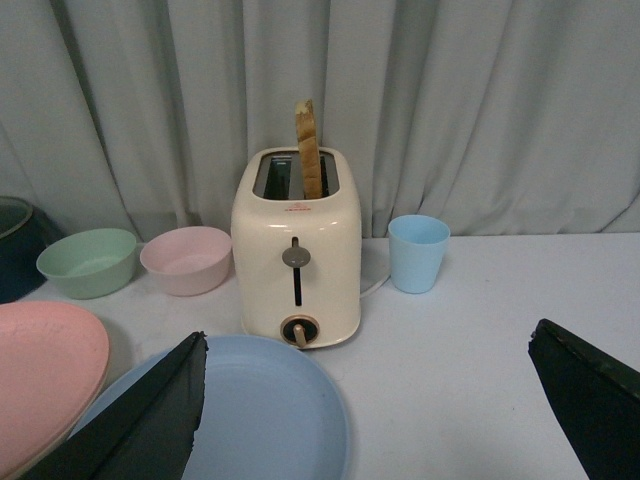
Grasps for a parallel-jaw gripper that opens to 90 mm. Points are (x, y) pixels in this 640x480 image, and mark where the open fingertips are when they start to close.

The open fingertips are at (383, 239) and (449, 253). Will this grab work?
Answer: Yes

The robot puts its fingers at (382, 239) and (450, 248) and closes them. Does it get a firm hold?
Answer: Yes

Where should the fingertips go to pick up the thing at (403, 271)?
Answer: [[380, 240], [451, 251]]

